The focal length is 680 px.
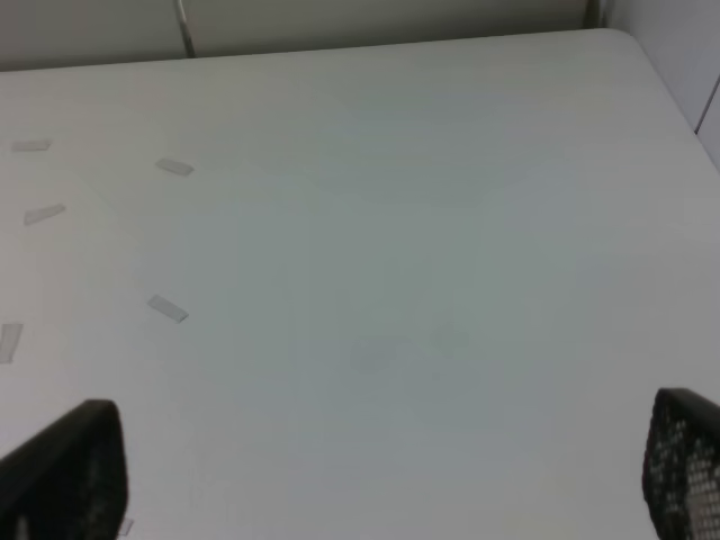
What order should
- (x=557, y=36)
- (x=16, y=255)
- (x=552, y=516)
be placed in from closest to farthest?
(x=552, y=516), (x=16, y=255), (x=557, y=36)

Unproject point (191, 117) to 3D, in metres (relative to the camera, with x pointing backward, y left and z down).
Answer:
(-0.570, 0.141, -0.127)

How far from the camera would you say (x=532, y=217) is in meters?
0.475

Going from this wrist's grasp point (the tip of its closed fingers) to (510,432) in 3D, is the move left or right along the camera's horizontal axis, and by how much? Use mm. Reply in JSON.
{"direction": "right", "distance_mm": 76}

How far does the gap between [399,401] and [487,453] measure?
0.055 meters

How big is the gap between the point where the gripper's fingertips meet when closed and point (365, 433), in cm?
25.5

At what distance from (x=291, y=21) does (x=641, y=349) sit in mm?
431

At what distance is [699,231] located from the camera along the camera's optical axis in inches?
17.77

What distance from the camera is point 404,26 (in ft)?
2.133

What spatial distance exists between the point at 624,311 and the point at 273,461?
8.80 inches

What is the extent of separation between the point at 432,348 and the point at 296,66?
322 mm

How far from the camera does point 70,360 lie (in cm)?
41.5

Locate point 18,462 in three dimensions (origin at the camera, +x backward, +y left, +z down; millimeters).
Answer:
(-96, 48, 27)

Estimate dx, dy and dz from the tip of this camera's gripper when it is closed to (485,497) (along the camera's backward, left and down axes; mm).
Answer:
(-220, -58, 82)

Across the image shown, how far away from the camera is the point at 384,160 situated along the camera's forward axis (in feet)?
1.723

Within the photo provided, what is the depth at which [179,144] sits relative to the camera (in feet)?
1.786

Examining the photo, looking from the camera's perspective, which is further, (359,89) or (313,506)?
(359,89)

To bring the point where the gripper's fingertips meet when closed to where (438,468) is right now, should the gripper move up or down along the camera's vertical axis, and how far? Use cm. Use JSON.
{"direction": "down", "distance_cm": 7.1}

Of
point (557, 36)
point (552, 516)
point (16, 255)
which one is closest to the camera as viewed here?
point (552, 516)

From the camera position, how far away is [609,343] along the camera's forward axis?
399 millimetres

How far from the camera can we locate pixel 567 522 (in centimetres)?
33.0

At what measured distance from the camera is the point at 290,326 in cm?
41.7

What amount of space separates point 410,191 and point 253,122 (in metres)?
0.152

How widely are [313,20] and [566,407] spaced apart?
43.4cm

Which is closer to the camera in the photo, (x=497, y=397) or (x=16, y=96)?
(x=497, y=397)

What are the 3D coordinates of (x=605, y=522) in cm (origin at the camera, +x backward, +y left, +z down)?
(-32.9, -11.5, 12.0)

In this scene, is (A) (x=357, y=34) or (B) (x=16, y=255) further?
(A) (x=357, y=34)
